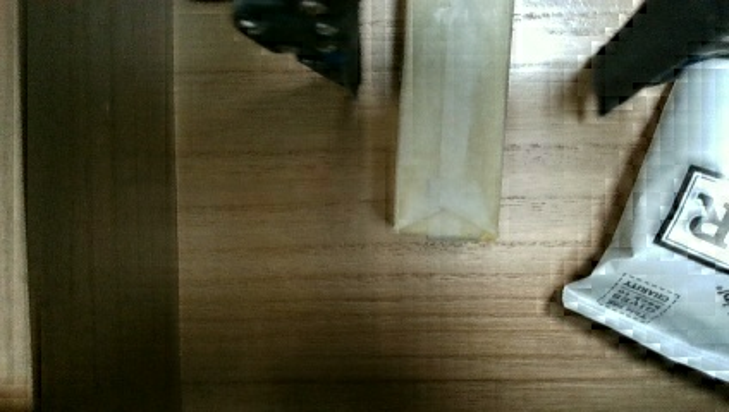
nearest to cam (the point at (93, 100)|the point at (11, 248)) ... point at (11, 248)
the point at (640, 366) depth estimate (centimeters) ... 18.9
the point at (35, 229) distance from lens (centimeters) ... 11.4
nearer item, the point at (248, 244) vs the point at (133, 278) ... point at (133, 278)
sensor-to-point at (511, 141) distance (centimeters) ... 18.7
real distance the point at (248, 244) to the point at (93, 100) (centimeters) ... 7.3
